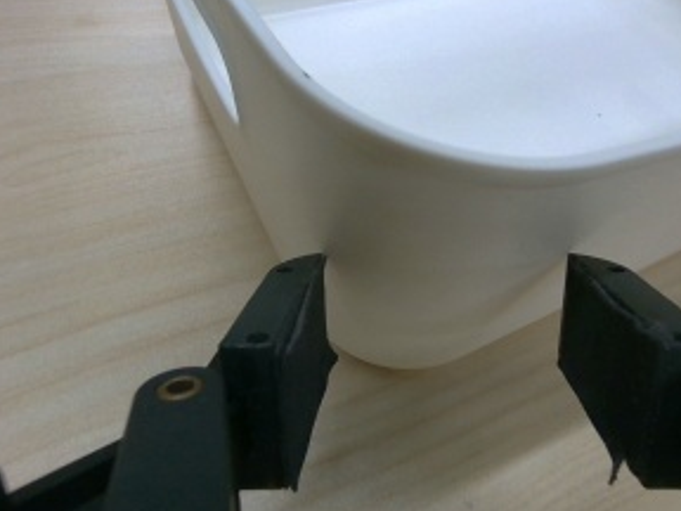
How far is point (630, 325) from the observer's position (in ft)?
0.240

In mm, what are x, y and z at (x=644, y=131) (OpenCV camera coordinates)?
(130, -54, 206)

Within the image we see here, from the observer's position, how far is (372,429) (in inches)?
5.53

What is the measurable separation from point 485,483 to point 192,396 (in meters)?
0.097

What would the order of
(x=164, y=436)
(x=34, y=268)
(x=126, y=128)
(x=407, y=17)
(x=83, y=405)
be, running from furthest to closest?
(x=407, y=17)
(x=126, y=128)
(x=34, y=268)
(x=83, y=405)
(x=164, y=436)

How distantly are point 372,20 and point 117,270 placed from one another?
0.503 ft

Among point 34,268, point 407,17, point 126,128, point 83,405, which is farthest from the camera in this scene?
point 407,17

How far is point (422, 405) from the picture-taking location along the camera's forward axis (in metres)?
0.144

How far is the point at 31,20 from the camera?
0.232 meters

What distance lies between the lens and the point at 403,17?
23.3 centimetres

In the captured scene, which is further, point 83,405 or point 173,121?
point 173,121

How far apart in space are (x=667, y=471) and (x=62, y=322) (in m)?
0.153

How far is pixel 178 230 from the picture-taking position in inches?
6.88

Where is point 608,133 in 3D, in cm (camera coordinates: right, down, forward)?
(11.3, -5.1, 20.4)

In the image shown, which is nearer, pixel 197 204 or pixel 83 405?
pixel 83 405

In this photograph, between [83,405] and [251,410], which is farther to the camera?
[83,405]

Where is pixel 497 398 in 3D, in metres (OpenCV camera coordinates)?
(0.046, 0.042, 0.146)

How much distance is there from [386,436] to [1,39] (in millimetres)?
218

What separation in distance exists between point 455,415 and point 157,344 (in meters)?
0.087

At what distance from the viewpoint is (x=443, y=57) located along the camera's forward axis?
22.0cm

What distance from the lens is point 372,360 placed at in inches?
5.78

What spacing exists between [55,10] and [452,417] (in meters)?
0.235

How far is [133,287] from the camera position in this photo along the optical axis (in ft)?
0.533
